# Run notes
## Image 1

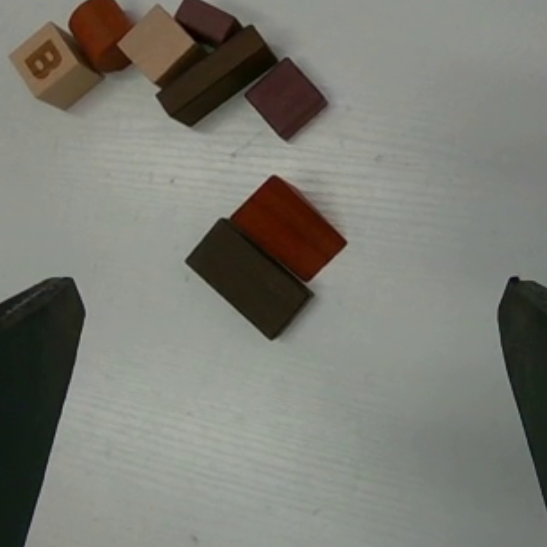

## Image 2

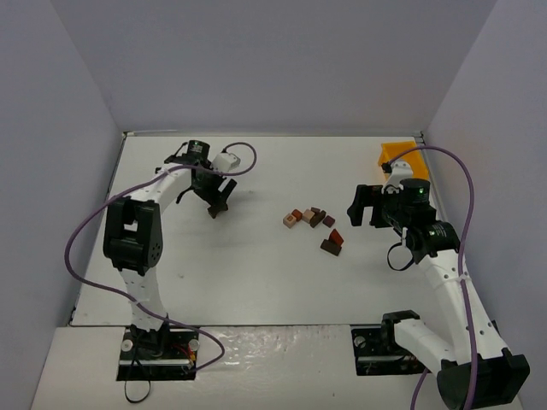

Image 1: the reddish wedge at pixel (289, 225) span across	0.031 meters
